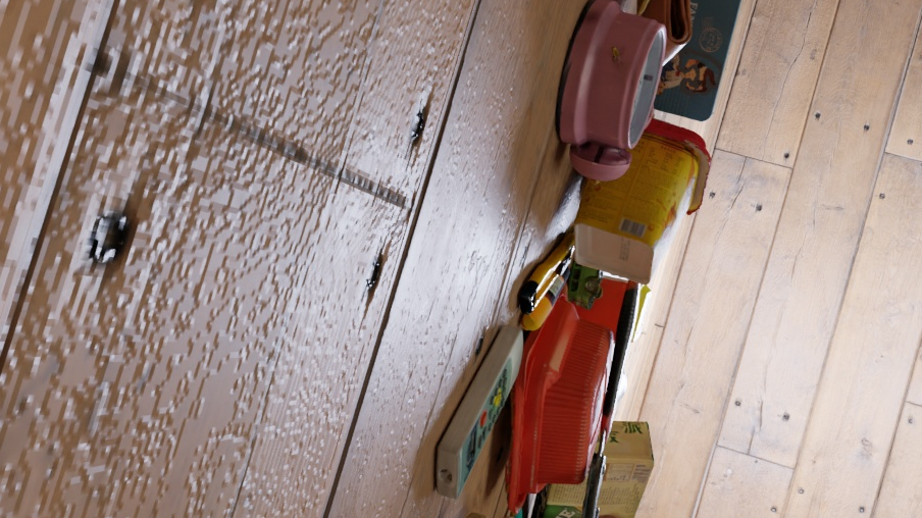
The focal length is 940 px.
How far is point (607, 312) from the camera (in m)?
1.023
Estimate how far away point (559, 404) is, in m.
0.845
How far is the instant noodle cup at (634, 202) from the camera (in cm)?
86.5
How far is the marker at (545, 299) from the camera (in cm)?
84.4
